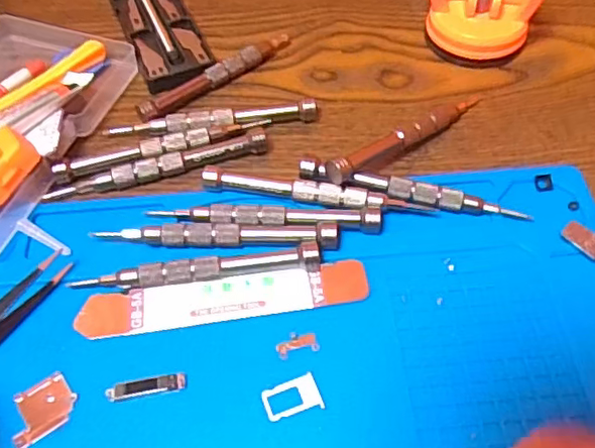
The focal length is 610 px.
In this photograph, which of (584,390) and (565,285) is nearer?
(584,390)

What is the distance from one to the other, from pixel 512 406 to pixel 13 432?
182 mm

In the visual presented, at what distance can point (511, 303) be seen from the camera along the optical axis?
0.812 feet

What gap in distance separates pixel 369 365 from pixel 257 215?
8.0 cm

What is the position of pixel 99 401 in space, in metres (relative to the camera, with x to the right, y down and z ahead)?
(-0.074, 0.066, 0.226)

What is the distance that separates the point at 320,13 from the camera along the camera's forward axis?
365 mm

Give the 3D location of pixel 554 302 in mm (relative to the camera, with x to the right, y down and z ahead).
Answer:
(104, 32, 247)

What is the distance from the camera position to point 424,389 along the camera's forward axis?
0.227 metres

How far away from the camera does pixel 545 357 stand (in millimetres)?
233

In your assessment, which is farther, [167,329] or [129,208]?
[129,208]

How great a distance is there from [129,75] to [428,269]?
192 mm

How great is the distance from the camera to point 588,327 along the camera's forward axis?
0.240m

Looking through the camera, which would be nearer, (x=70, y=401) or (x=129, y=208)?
(x=70, y=401)

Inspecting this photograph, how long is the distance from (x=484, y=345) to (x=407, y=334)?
30 mm

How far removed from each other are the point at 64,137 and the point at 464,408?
212 millimetres

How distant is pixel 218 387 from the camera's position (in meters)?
0.228

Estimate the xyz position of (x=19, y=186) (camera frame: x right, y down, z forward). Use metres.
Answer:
(-0.124, -0.017, 0.272)

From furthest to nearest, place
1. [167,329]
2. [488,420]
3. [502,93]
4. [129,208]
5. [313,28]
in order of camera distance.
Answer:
[313,28] > [502,93] > [129,208] > [167,329] > [488,420]

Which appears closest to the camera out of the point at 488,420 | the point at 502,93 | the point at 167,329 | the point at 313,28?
the point at 488,420

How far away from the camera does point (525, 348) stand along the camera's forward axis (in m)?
0.236

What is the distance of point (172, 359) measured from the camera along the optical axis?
235 millimetres

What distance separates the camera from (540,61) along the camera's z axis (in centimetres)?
33.9

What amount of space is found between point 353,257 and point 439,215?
4.5 centimetres
